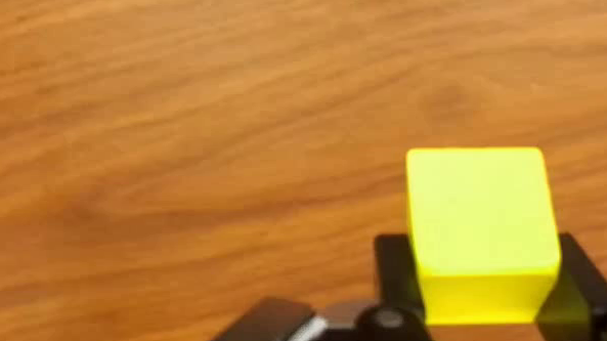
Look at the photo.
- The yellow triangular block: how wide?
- 3.1 cm
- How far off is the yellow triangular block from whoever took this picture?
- 15.8 cm
